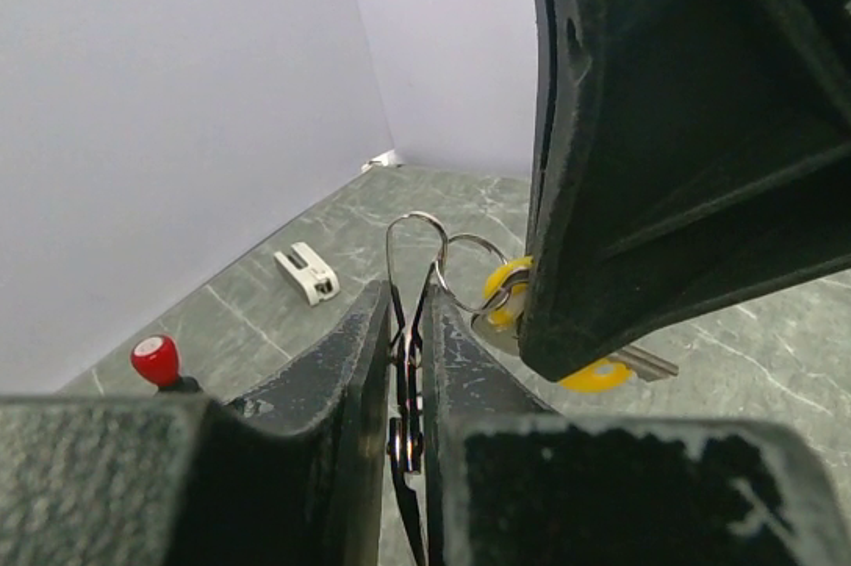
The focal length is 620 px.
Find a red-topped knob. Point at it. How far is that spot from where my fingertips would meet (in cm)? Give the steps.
Where the fingertips would meet: pixel (441, 305), depth ≈ 14.9 cm
Red-topped knob: pixel (154, 355), depth ≈ 49.7 cm
Ahead = object depth - fingertip depth = 49.7 - 14.9 = 34.8 cm
Right of the fingertips ≈ -23.1 cm
Down from the fingertips ≈ 8.5 cm
Straight-line distance = sqrt(ahead^2 + right^2 + down^2) = sqrt(34.8^2 + (-23.1)^2 + 8.5^2) = 42.6 cm
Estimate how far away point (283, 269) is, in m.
0.673
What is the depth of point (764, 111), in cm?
9.9
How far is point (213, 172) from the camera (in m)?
0.739
